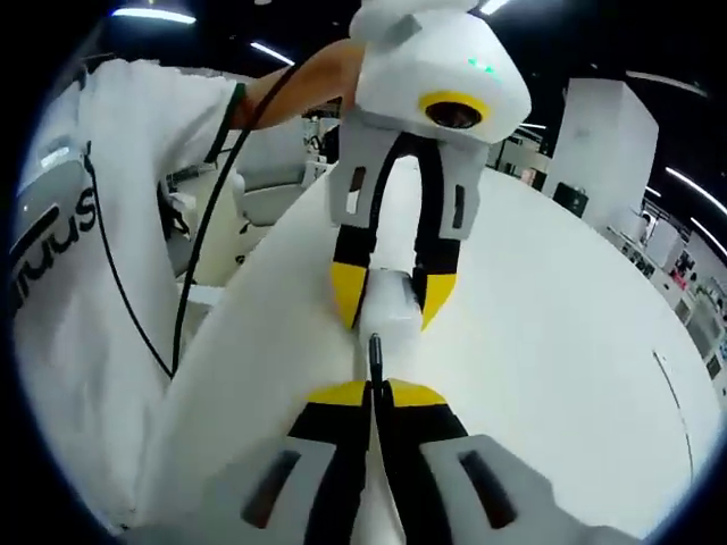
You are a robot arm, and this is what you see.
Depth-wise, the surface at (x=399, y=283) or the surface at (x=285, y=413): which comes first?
the surface at (x=285, y=413)
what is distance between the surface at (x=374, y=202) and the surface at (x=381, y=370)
9.5 cm
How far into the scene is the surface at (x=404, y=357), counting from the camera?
15.2 cm
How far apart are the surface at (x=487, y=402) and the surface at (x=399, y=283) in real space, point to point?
10.1 cm
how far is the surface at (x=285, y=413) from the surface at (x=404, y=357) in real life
8.4 cm
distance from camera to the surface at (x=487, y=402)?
12.8 cm
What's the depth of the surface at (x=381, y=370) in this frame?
12.8 cm
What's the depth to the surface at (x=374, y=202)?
13.1 cm
